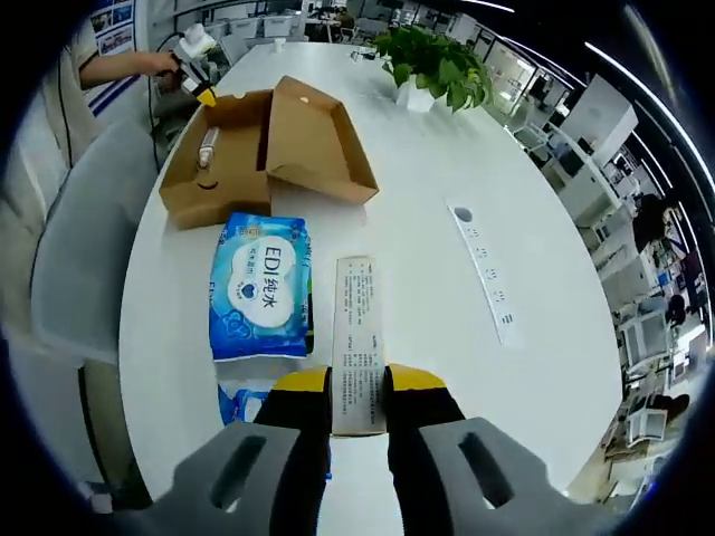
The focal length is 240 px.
| camera range to point 279,106 | 344 mm |
| point 223,113 distance from point 484,140 | 768 mm |
| more distant: point 203,331 or point 420,115 | point 420,115 |
